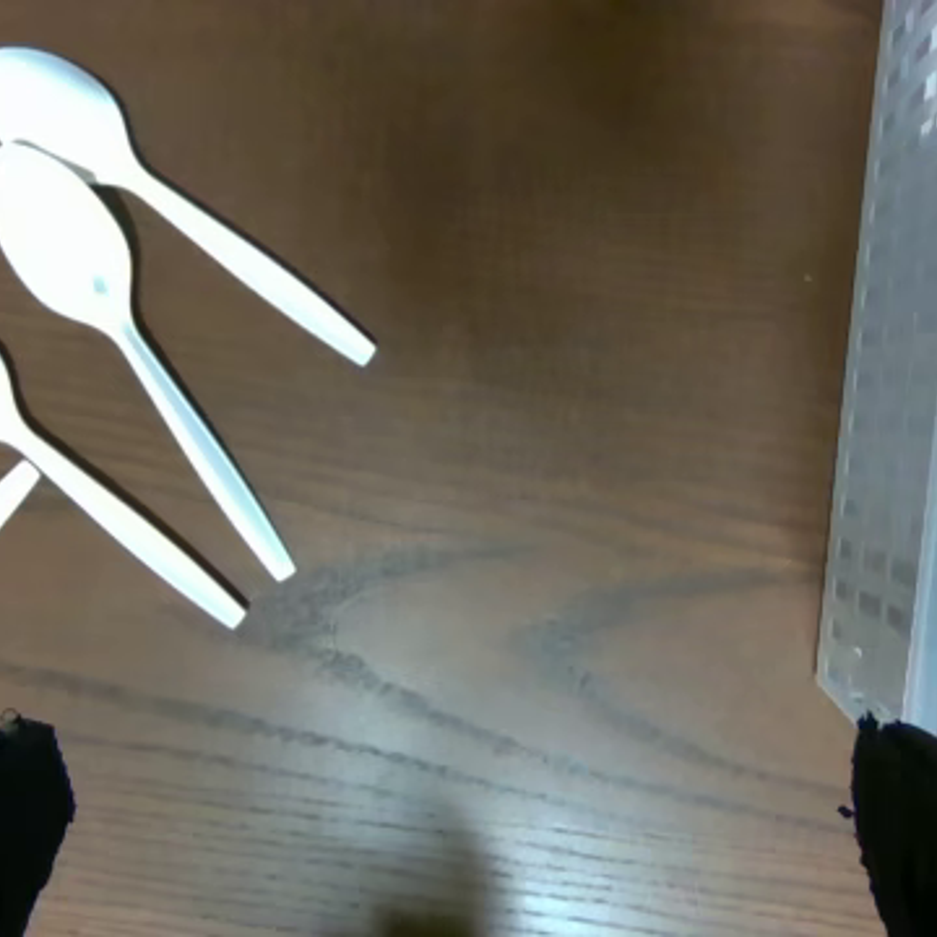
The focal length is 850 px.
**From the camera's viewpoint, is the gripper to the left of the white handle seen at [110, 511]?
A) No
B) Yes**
A

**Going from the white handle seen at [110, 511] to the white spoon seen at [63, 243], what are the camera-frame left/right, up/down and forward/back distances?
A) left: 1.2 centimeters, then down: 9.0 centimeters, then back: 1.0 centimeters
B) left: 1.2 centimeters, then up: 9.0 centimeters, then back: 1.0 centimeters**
B

